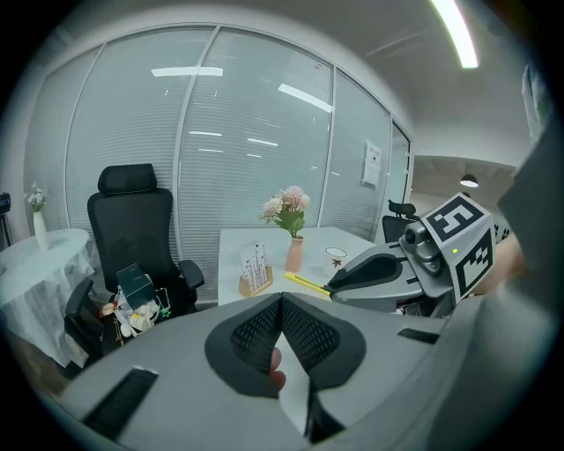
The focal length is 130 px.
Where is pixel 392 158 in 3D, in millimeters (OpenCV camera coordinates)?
(1668, -1011, 1535)

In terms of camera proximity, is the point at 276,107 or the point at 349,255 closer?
the point at 349,255

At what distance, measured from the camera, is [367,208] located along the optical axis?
4.772 ft

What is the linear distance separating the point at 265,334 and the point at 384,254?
6.87 inches

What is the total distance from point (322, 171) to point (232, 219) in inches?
32.16

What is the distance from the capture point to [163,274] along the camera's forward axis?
63.2 cm

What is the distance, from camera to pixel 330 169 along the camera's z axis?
1.082m

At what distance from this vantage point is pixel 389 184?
1.547 m

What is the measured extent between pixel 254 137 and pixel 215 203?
502 mm

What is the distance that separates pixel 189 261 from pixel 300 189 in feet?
2.217

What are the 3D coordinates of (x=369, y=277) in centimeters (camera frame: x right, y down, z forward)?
(13.2, 8.0, 17.2)

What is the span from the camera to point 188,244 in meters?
0.805

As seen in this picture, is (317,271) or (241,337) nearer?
(241,337)

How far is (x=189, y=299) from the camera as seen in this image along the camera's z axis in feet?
2.054

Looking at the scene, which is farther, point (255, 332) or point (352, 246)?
point (352, 246)

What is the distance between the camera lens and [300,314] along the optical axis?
74 mm

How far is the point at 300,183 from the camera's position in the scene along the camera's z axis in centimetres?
100.6
